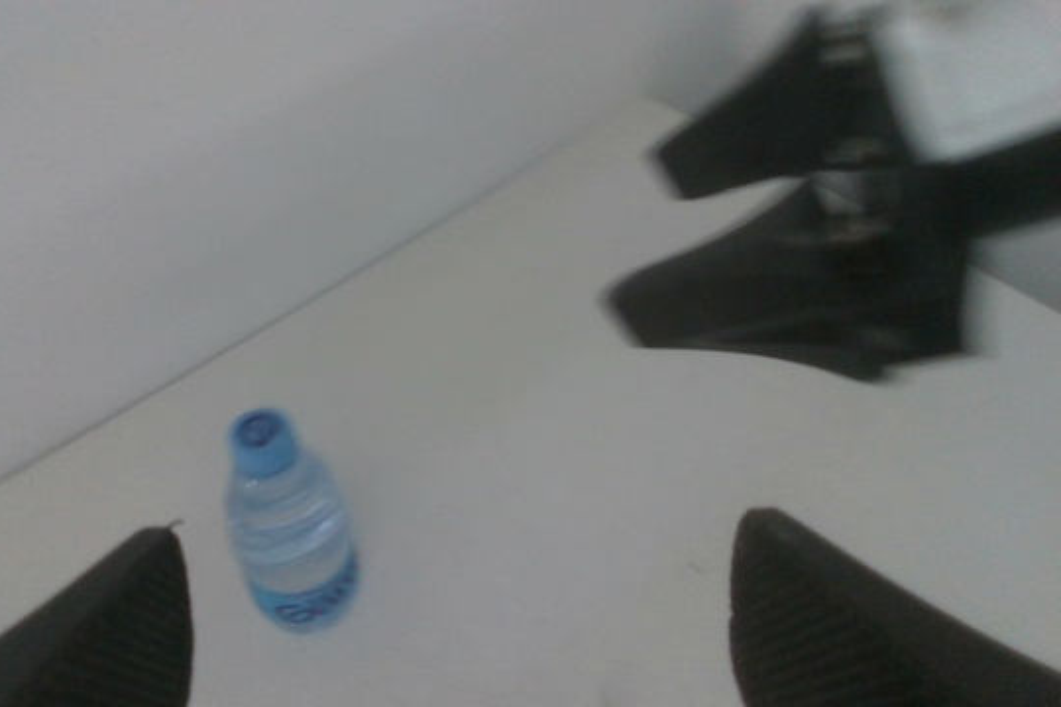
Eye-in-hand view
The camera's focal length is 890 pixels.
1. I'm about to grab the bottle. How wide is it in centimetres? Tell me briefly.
I'd say 6.2 cm.
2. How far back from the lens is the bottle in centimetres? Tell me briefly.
The depth is 43.2 cm.
